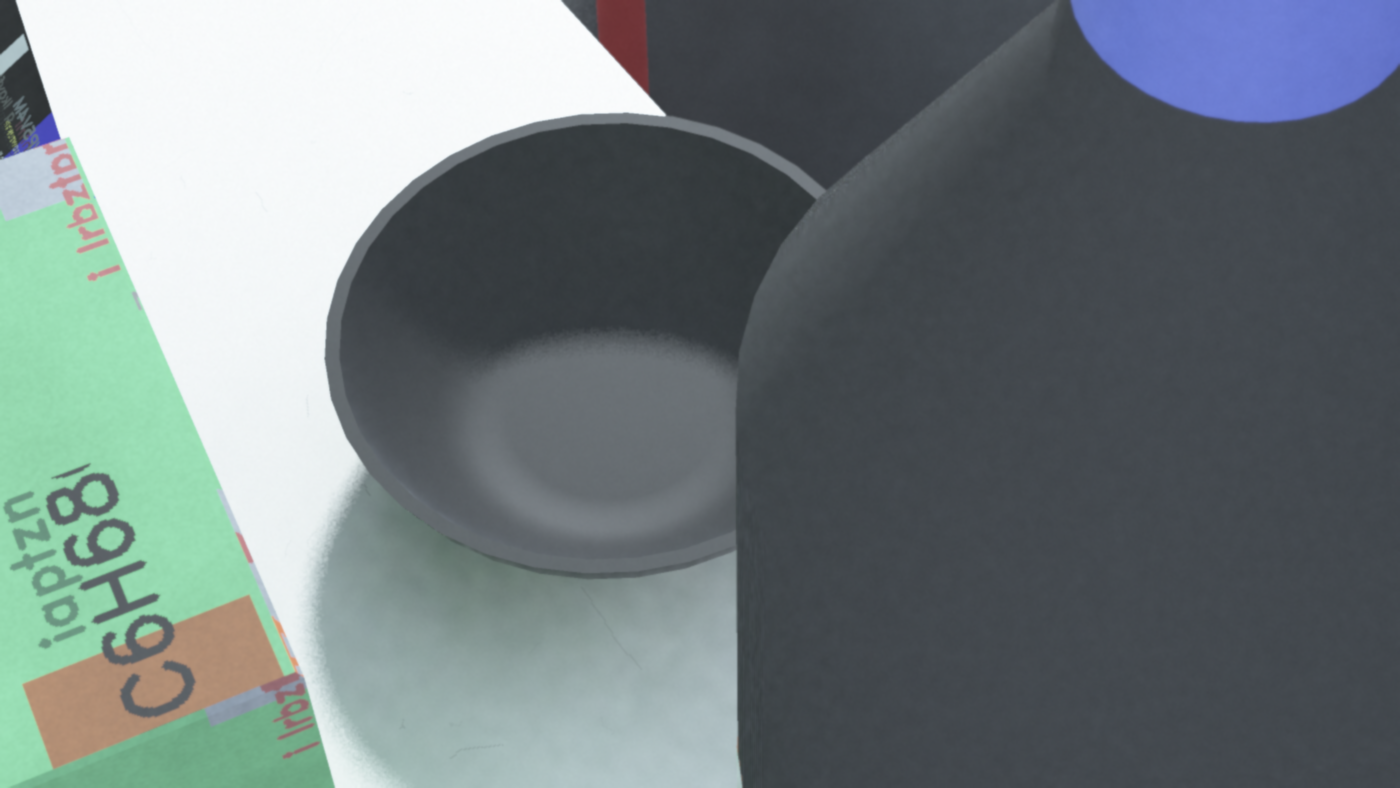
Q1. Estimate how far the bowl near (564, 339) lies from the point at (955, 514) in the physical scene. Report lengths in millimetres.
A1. 321

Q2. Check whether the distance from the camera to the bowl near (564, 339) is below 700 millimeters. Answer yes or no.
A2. yes

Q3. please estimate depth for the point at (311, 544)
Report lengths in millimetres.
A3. 549

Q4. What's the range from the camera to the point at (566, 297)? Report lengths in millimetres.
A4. 578

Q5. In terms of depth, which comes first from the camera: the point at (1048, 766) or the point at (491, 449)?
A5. point at (1048, 766)

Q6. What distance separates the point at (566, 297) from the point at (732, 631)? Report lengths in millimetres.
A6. 87

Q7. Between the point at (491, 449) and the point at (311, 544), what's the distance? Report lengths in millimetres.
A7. 41

